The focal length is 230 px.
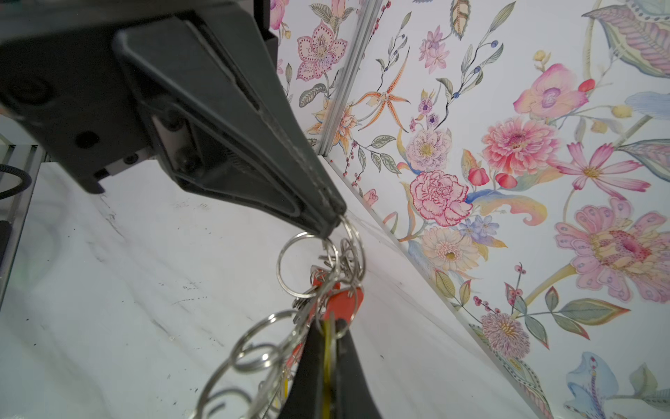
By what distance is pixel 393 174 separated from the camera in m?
0.708

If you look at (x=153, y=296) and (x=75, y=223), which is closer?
(x=153, y=296)

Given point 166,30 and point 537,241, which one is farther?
point 537,241

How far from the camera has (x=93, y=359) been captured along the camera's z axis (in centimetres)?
29.5

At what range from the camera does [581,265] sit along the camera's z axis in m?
0.416

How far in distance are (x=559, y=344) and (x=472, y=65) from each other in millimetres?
555

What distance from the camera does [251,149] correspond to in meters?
0.074

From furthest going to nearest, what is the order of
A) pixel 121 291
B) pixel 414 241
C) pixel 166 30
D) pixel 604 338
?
pixel 414 241, pixel 604 338, pixel 121 291, pixel 166 30

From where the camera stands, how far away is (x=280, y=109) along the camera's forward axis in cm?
8.1

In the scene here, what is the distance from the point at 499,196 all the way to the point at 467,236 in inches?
4.42

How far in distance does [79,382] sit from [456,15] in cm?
86.7

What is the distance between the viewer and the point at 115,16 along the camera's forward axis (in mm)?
65

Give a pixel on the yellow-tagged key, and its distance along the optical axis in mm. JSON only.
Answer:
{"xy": [328, 350], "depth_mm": 75}

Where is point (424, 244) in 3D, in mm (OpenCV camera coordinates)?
(270, 120, 648)

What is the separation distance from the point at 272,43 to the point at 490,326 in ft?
2.231

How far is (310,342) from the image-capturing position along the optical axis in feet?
0.257

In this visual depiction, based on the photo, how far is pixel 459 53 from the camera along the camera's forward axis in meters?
0.530

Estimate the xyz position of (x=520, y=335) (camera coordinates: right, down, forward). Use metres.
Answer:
(0.413, 0.272, 0.498)
